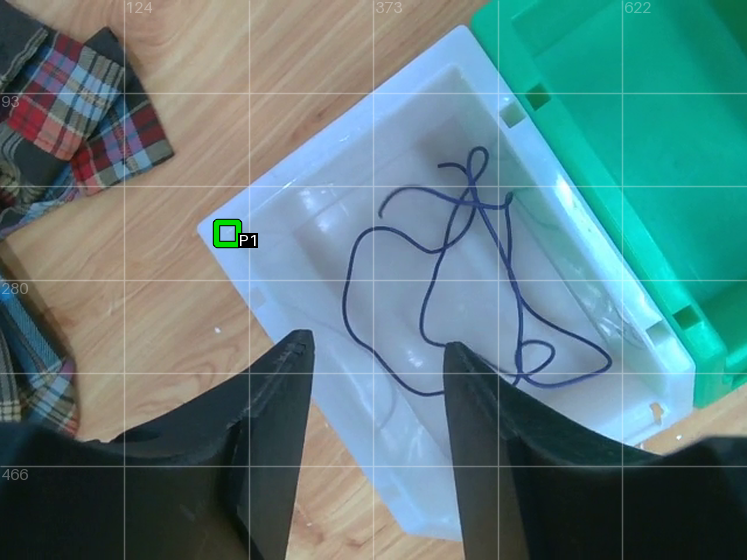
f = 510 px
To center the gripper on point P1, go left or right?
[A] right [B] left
[B] left
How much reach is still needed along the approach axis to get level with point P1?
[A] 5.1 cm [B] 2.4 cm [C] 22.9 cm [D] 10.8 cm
[A] 5.1 cm
